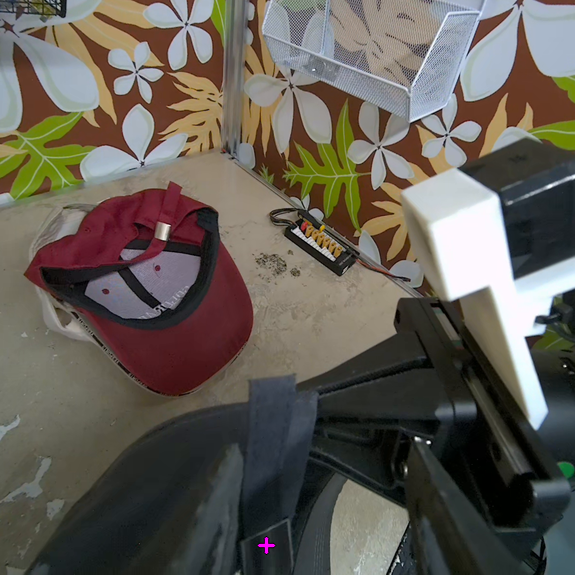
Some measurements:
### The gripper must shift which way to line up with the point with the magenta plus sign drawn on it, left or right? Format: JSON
{"result": "left"}

